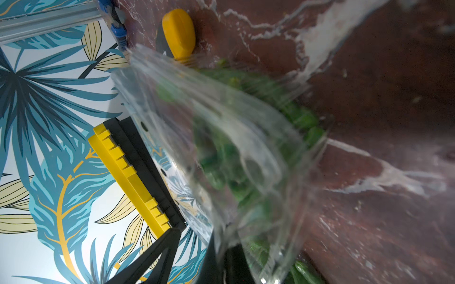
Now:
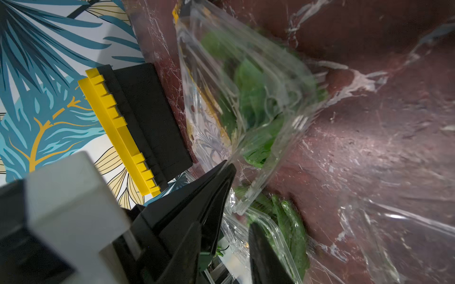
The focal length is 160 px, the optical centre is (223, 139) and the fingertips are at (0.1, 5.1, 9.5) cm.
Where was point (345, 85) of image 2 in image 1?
[369, 174]
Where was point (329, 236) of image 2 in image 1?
out of view
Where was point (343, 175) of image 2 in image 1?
[390, 280]
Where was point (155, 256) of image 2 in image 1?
out of view
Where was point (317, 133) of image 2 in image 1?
[339, 218]
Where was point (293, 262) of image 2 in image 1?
out of view
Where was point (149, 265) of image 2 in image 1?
out of view
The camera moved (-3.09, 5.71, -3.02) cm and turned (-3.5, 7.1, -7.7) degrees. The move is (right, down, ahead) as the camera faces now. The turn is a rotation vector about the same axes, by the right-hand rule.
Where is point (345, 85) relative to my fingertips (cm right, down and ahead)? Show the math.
Match in image 1: (369, 174)
Lens distortion: small
Corrected for the turn = (369, 174) rotated by (3.5, -7.1, 7.7) degrees = (330, 177)
Parallax in y = 177 - 85 = 92 px
Pixels from centre = 177 - 139 = 38 px
Depth = (focal length × move down - pixels from centre × move ahead) / parallax = (160 × 5.71 - 38 × (-3.02)) / 92 = (913.6 - (-114.76)) / 92 = 1028.36 / 92 = 11.2 cm
Right of the camera ≈ 8.6 cm
Down from the camera ≈ -3.6 cm
Offset = (right, down, depth) - fingertips = (8.6, -3.6, 11.2) - (0.1, 5.1, 9.5) = (8.5, -8.7, 1.7) cm
Between the fingers? no
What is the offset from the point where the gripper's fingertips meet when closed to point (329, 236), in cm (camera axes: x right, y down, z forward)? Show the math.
Match in image 1: out of view, so can't triangulate
Depth by eye ≈ 19.4 cm
Right of the camera ≈ 12.9 cm
Down from the camera ≈ 11.0 cm
Offset = (right, down, depth) - fingertips = (12.9, 11.0, 19.4) - (0.1, 5.1, 9.5) = (12.8, 5.9, 9.9) cm
Between the fingers? no
